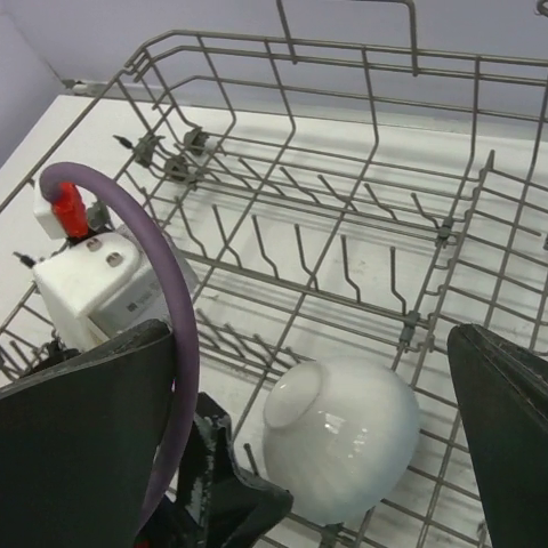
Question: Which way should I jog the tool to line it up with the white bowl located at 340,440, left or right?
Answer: right

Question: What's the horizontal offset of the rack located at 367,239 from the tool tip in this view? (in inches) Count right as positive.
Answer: 2

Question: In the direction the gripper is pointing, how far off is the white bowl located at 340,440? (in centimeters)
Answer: 4

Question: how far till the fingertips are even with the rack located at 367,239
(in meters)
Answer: 0.29

